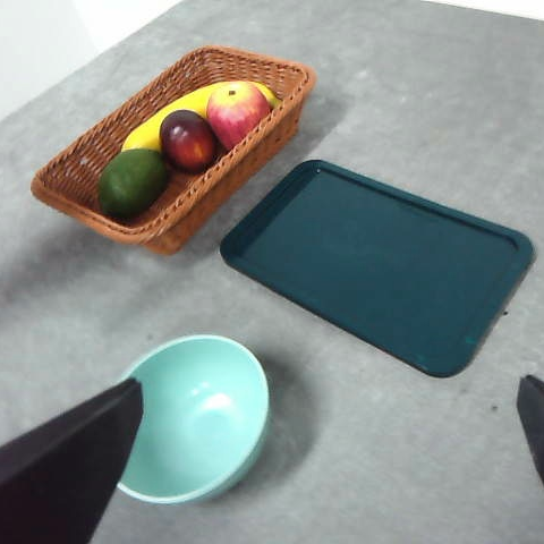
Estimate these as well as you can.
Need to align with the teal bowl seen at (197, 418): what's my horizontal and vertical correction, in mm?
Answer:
104 to the left, 181 down
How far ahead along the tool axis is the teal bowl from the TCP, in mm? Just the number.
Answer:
227
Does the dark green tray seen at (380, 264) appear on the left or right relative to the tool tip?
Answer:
right
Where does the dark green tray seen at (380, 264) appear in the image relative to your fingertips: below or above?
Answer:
above
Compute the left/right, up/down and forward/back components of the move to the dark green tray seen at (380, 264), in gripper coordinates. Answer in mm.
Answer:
46 to the right, 93 down, 336 forward
